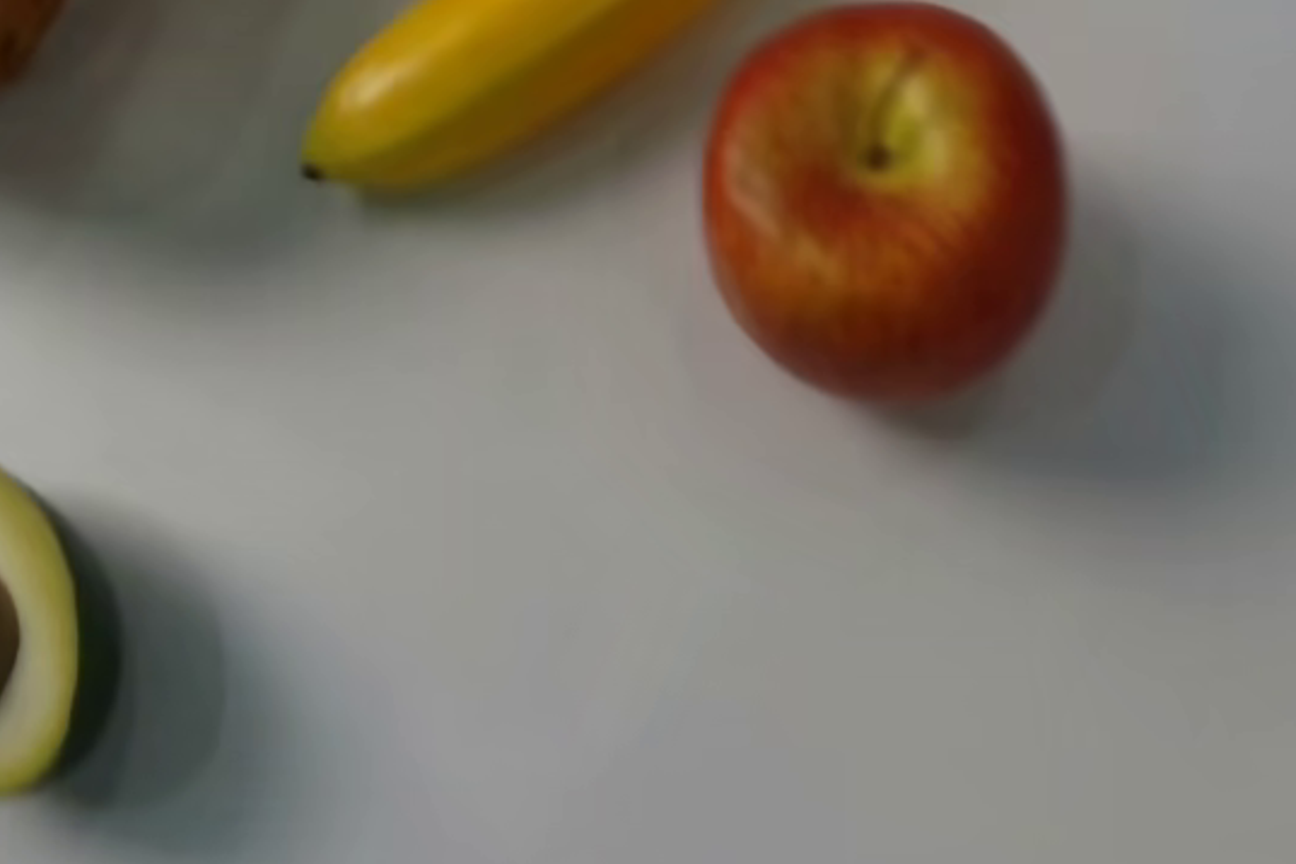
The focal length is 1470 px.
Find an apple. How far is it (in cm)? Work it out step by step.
Pixel: (886, 174)
Edges: (705, 202), (1065, 202)
Apparent span = 1065 − 705 = 360 px
Physical span ≈ 7.4 cm
Depth = focal length × physical span ÷ apparent span = 1470 × 7.4 ÷ 360 = 30.2 cm
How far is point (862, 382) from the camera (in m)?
0.315
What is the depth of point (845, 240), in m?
0.300
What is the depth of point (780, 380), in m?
0.371
